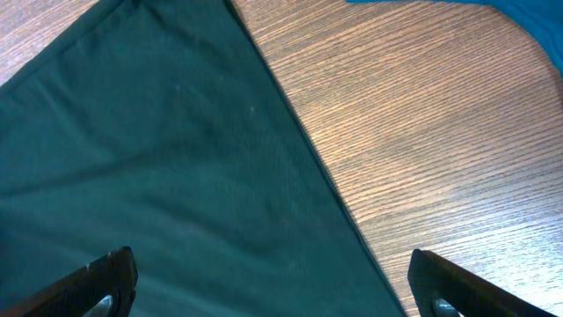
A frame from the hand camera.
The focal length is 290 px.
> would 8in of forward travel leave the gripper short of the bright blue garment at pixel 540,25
no
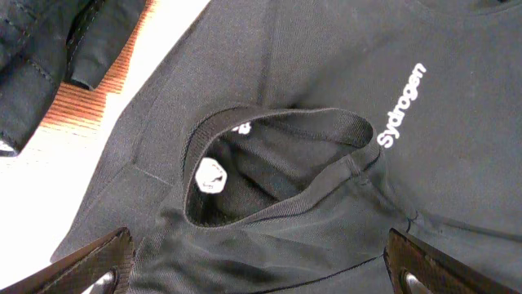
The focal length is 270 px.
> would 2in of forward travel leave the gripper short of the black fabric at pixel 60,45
yes
